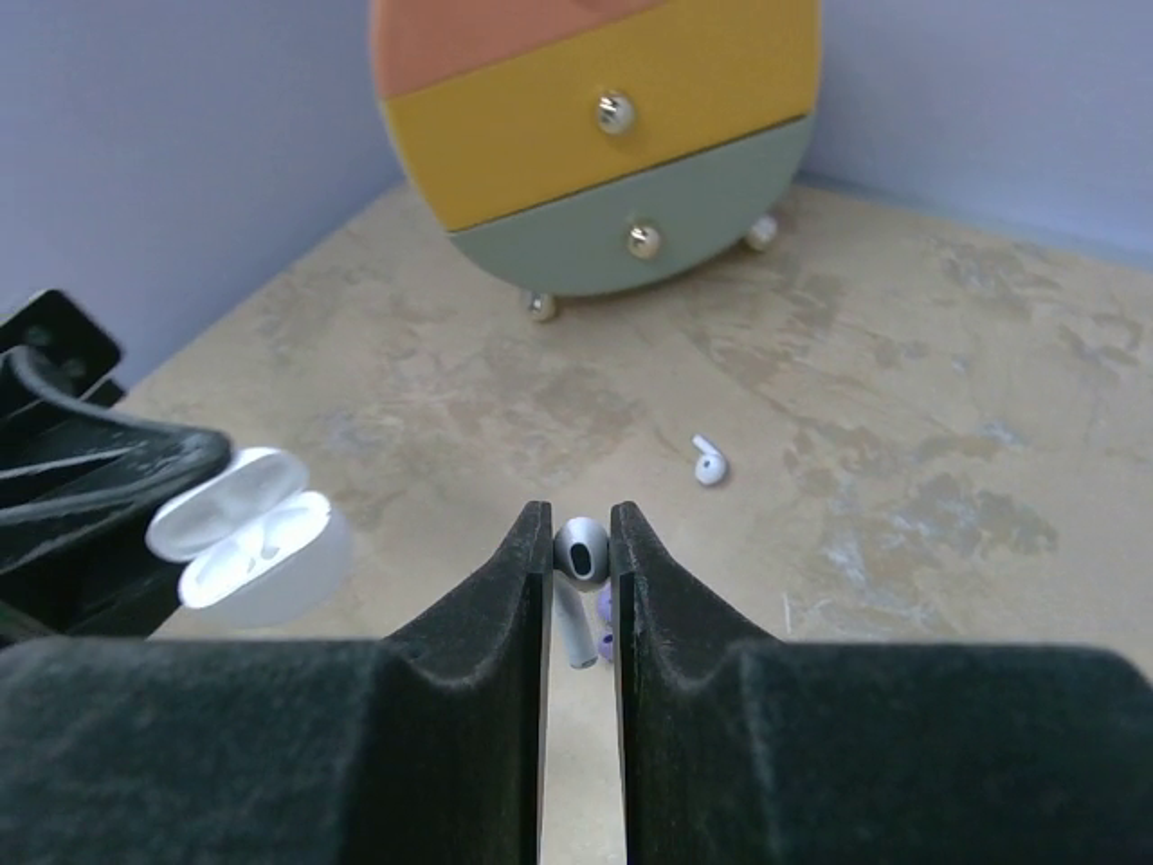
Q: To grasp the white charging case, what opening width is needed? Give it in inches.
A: 1.9 inches
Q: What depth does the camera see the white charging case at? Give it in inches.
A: 8.1 inches
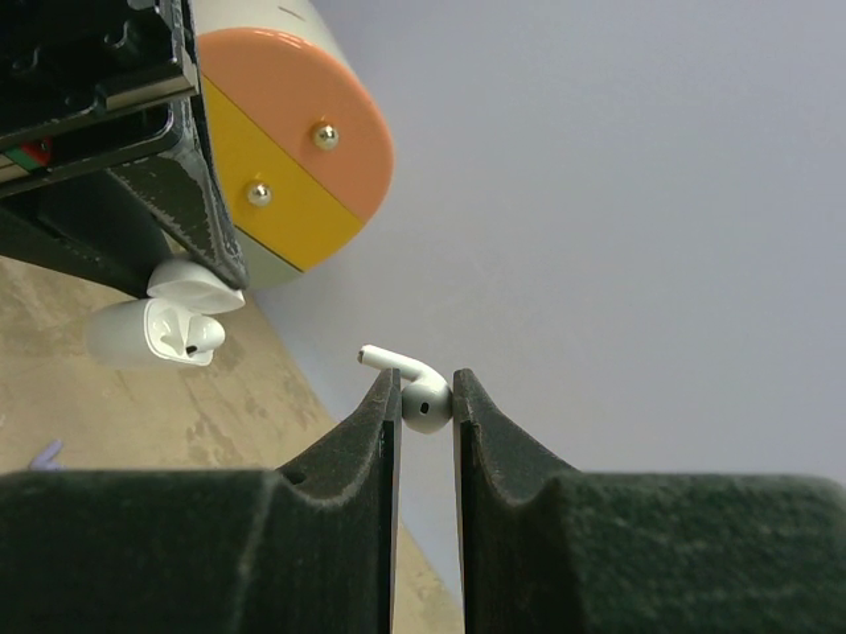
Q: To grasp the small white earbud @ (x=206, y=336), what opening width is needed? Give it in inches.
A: 0.5 inches
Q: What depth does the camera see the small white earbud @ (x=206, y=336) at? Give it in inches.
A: 7.6 inches
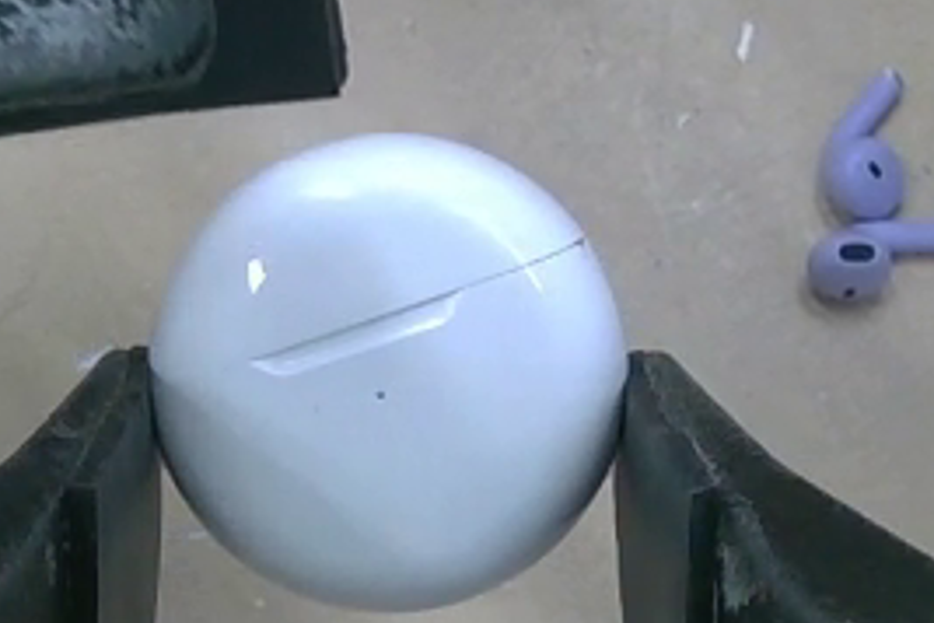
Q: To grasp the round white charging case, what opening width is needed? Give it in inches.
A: 1.8 inches
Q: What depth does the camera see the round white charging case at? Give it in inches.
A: 5.2 inches
